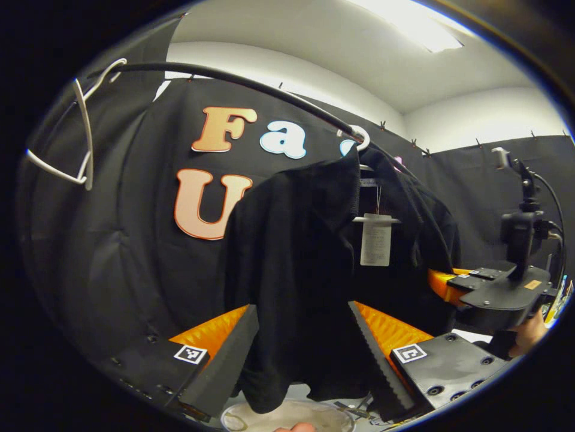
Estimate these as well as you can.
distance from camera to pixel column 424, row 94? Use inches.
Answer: Approx. 58.8 inches
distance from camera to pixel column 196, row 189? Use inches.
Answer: Approx. 30.5 inches
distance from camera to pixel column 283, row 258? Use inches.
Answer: Approx. 11.9 inches
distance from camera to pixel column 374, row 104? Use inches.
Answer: Approx. 64.1 inches
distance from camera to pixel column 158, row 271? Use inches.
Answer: Approx. 28.4 inches
